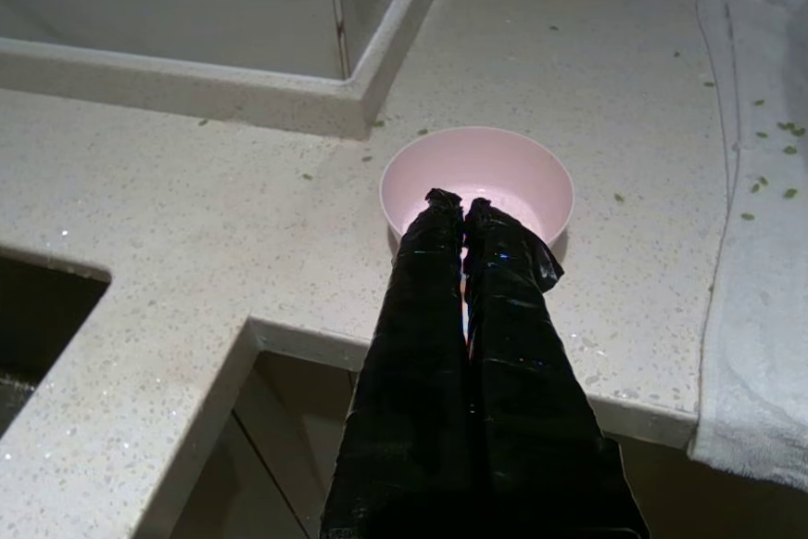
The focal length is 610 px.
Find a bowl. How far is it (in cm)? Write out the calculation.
Pixel: (492, 160)
Opposite edges: (380, 186), (574, 193)
Size in the image = sqrt((574 - 380)^2 + (193 - 186)^2) = 194 px
Real size ≈ 12.6 cm
Depth = focal length * real size / size in the image = 610 * 12.6 / 194 = 39.6 cm
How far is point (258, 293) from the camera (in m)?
0.407
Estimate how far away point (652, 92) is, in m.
0.523
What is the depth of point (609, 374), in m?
0.361
